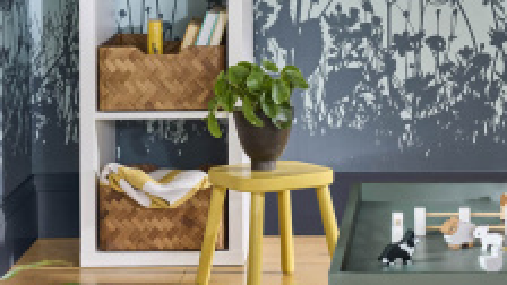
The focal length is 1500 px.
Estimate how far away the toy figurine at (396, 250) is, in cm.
278.9
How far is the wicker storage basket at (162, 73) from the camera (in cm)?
451.2
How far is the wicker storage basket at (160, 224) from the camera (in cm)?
450.8
